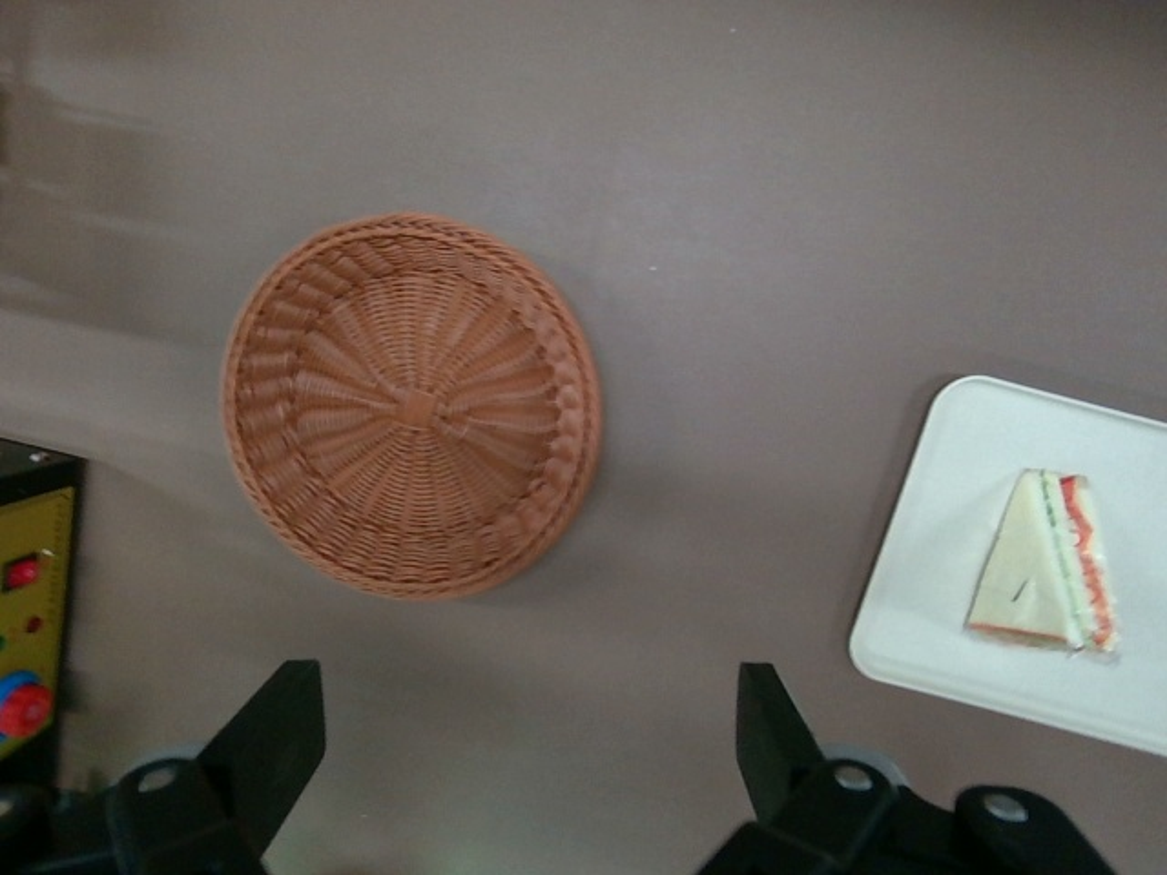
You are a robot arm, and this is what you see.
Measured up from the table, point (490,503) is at 1.5 cm.
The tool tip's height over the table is 42.5 cm.
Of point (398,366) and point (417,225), point (398,366) is lower.
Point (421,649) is 0.0 cm above the table.
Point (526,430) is 1.5 cm above the table.
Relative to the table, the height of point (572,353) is 5.7 cm.
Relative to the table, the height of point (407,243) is 4.2 cm.
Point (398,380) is 1.6 cm above the table.
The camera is 57.6 cm above the table.
